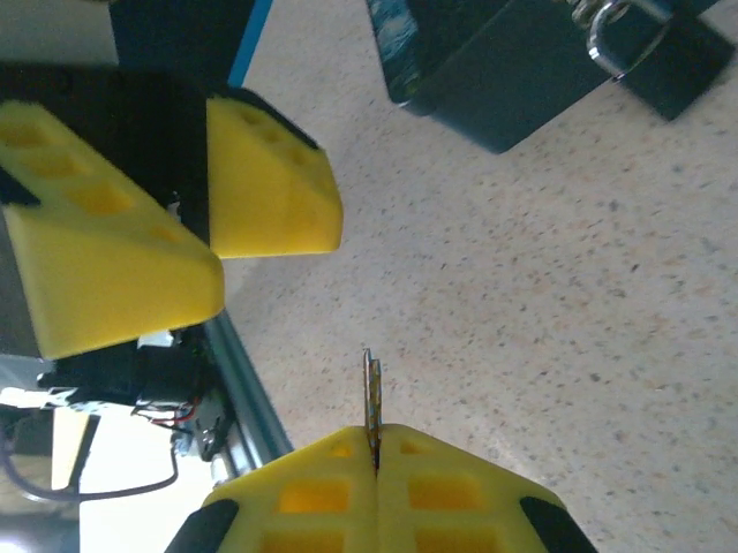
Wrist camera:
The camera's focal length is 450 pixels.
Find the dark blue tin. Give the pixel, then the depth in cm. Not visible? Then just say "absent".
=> 496,69, 18.9 cm
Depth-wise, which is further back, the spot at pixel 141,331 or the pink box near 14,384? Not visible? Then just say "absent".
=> absent
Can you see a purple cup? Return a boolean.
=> false
